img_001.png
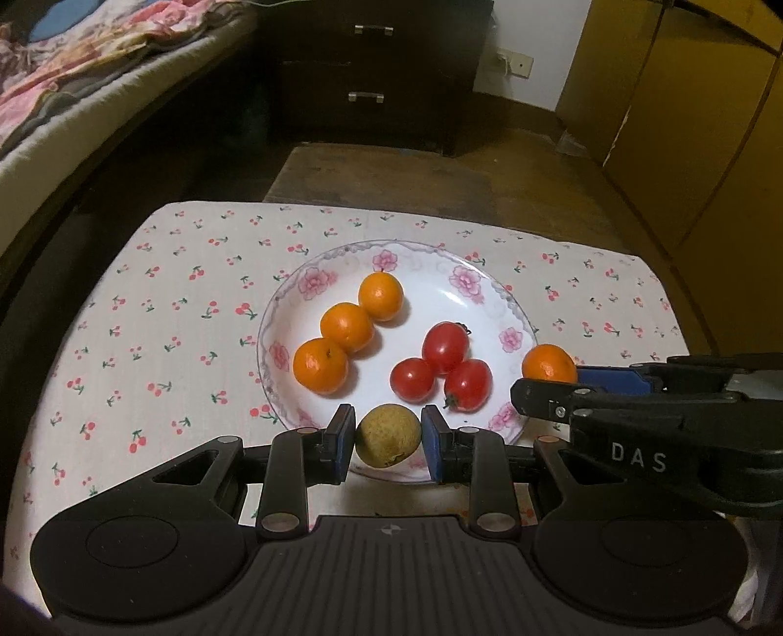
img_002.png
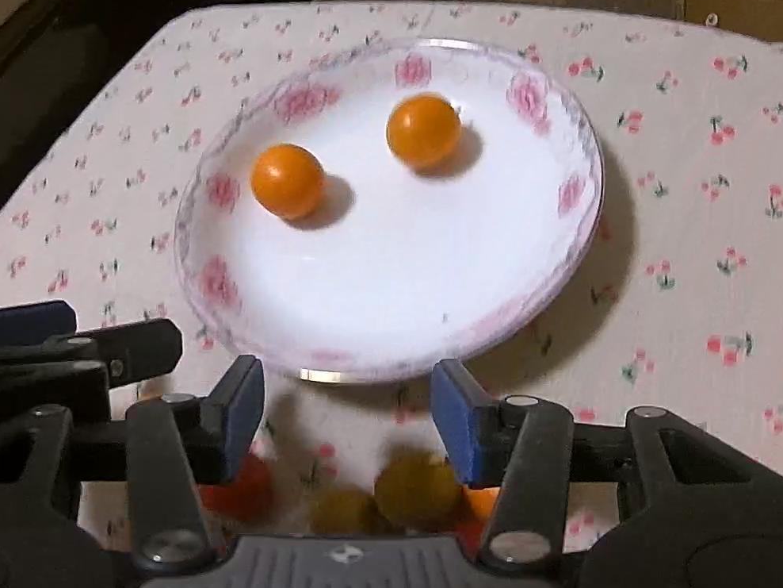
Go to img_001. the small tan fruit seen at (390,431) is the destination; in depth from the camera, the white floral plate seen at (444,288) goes closer
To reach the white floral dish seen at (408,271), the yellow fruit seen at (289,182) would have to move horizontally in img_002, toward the right.
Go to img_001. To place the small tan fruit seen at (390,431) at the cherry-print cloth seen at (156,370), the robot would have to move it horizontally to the left in the image.
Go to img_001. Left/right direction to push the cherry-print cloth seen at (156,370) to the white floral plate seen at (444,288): right.
